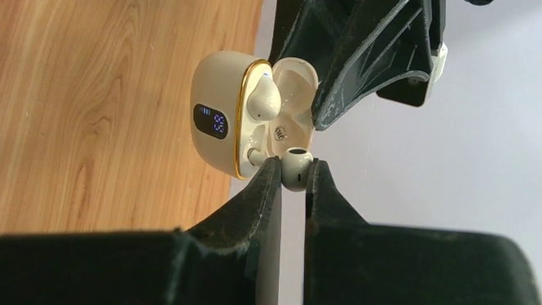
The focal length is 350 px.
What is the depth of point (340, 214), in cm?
8.7
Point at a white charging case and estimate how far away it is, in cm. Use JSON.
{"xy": [227, 133], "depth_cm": 13.9}
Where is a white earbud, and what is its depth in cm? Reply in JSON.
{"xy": [263, 104], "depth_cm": 13.7}
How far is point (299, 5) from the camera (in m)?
0.167
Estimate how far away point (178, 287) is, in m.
0.035
